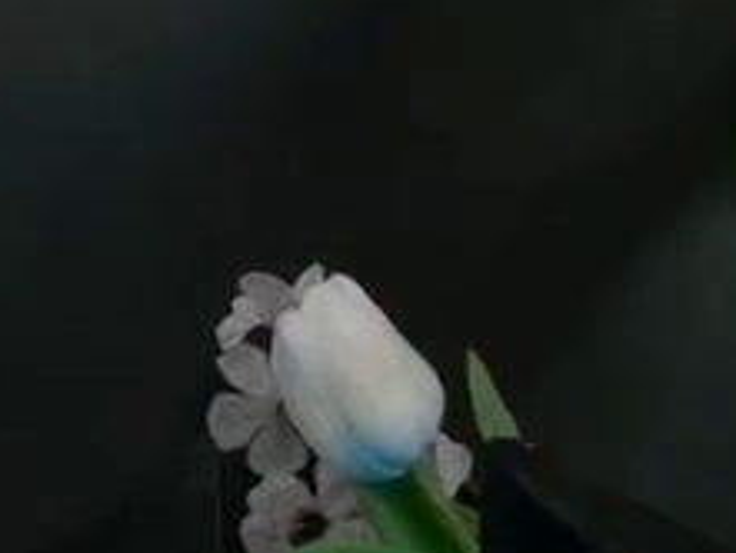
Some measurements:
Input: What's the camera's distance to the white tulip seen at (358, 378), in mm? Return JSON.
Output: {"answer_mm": 242}
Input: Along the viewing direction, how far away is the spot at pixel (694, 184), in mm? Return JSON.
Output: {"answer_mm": 418}
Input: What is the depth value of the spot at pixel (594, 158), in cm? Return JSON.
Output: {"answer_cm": 41.0}
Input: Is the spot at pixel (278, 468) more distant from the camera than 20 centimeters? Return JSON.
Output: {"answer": true}
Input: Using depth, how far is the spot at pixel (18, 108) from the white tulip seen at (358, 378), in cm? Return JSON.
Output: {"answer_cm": 16.6}
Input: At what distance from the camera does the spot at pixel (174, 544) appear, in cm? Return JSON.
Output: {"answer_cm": 7.9}
